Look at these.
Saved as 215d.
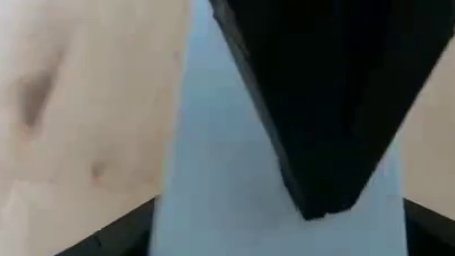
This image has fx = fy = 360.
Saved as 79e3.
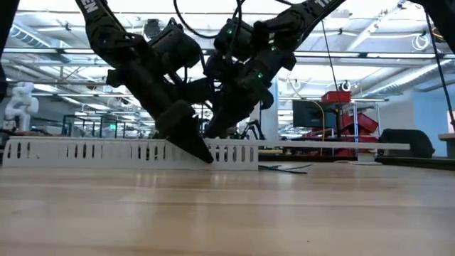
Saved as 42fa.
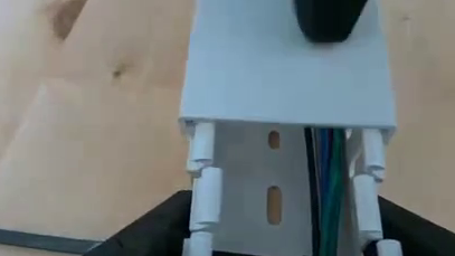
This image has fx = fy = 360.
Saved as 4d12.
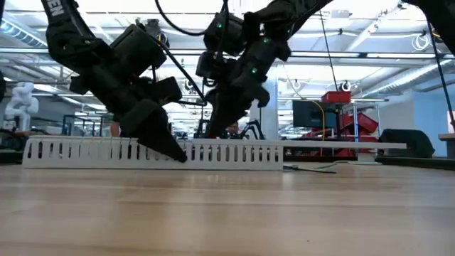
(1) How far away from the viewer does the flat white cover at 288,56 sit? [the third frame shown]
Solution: 10cm
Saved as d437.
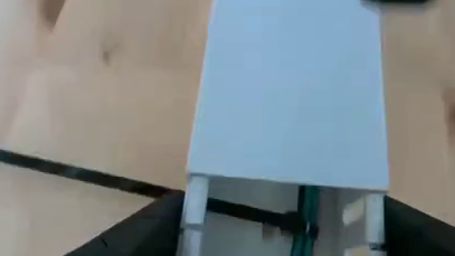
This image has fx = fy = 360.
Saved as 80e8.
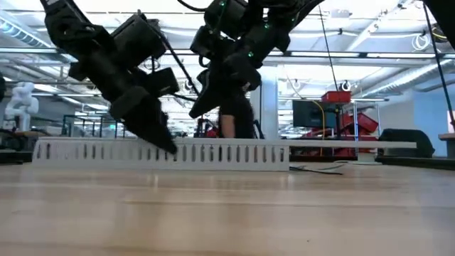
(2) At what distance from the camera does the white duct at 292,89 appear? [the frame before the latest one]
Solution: 10cm
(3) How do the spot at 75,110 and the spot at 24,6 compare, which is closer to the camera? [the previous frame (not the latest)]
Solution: the spot at 75,110
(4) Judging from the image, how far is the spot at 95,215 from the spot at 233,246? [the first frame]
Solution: 9cm
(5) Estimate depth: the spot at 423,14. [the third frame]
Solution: 18cm
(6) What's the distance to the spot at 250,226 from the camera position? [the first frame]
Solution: 8cm
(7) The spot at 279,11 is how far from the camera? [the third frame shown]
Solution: 11cm
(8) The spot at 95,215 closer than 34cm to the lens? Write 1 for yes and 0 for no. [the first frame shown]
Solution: 1
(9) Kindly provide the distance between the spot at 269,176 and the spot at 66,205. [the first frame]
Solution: 10cm
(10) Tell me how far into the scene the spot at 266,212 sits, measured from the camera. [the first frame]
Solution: 8cm
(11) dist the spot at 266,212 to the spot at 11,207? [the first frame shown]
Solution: 12cm
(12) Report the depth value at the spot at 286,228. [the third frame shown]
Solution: 12cm
